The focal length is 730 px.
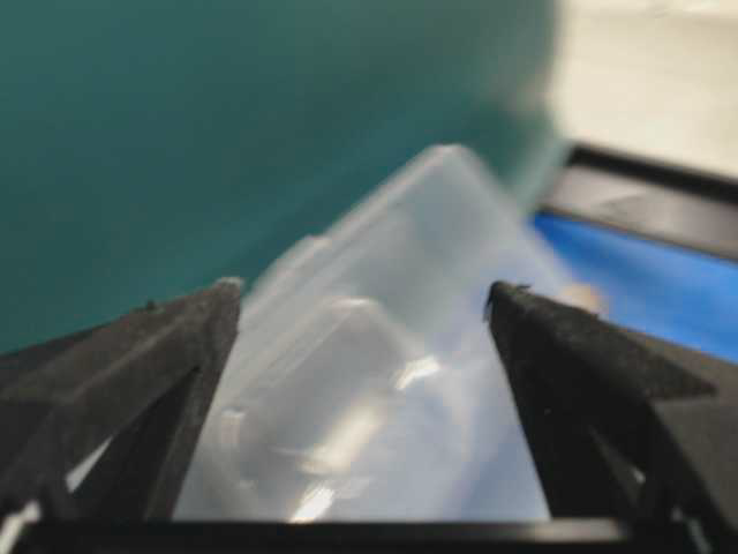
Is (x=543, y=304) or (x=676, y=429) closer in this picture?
(x=676, y=429)

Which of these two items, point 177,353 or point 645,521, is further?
point 177,353

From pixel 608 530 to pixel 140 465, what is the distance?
79 mm

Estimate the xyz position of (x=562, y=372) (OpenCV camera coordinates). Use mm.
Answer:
(33, 16, 118)

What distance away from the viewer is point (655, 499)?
89 mm

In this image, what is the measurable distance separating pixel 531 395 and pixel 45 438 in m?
0.087

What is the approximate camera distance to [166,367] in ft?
0.404

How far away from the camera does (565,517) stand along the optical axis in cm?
12.2

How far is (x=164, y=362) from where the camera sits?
0.402 feet

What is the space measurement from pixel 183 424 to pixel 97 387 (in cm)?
3.9

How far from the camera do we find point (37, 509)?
88 mm

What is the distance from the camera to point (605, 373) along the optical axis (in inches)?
4.05

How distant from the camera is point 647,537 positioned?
89 millimetres

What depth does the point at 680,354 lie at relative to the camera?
0.358 ft

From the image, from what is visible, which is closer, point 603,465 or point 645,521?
point 645,521

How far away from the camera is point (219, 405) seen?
1.226ft

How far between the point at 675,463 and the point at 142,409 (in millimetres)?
77

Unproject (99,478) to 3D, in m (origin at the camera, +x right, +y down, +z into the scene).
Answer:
(-0.045, 0.036, 0.128)

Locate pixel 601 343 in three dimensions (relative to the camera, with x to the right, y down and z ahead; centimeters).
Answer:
(3.9, 1.1, 11.6)
